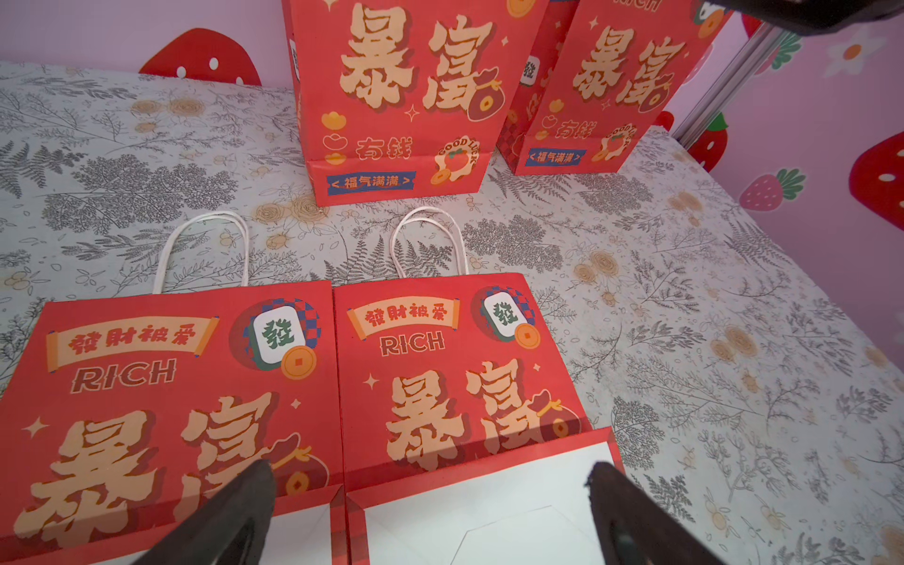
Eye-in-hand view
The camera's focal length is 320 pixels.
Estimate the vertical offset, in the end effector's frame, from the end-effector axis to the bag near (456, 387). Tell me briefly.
Go 10.3 cm down.
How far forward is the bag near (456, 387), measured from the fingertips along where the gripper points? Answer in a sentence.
The axial distance from the jaws to the bag near (456, 387) is 14.6 cm.
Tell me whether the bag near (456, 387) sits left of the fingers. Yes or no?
no
